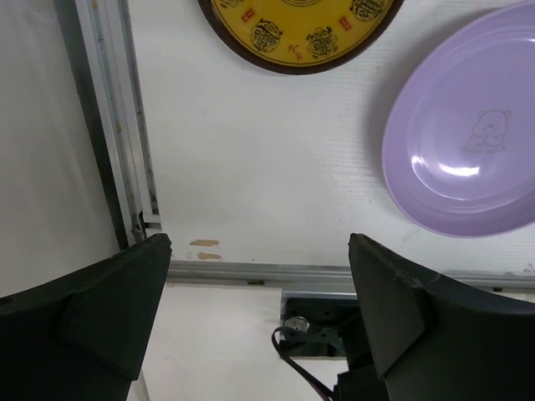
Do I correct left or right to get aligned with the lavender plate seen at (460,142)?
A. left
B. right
B. right
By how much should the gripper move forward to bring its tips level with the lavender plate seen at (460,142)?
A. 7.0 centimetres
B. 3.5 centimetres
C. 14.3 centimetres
C. 14.3 centimetres
